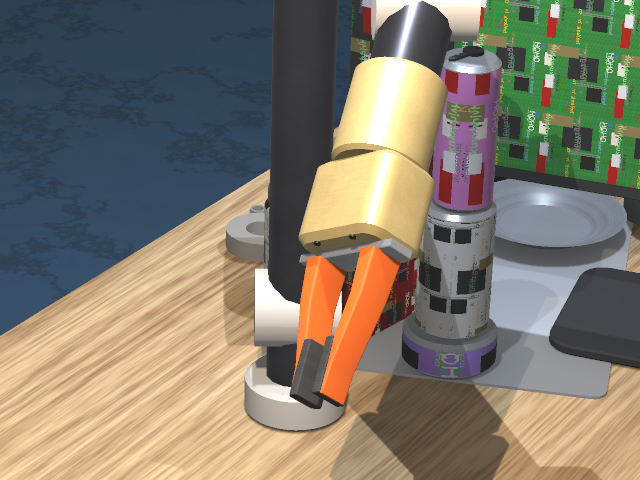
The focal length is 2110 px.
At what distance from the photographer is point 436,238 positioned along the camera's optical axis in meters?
1.815

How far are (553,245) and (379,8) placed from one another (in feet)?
2.211

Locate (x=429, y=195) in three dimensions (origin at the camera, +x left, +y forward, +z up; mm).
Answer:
(-73, 1397, 29)

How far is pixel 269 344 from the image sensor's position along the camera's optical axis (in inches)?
69.48

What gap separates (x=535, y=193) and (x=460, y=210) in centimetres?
40.6

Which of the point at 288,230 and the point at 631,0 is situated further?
the point at 631,0

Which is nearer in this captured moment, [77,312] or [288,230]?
[288,230]

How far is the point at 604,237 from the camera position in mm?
2088

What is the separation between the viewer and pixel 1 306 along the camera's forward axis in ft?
10.820

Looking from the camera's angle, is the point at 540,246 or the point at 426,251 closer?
the point at 426,251

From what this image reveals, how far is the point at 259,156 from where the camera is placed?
3838 mm

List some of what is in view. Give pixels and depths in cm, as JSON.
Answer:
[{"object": "can", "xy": [455, 273], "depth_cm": 182.3}, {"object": "plate", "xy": [554, 215], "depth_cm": 216.4}]

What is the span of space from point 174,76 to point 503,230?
2123mm

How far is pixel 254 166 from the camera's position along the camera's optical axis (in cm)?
379.8

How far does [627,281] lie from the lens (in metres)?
2.023

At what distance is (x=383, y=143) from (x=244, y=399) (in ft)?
1.569

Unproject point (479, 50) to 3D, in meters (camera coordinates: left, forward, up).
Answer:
(-0.134, 1.775, 0.159)

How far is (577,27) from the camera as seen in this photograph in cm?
186.2
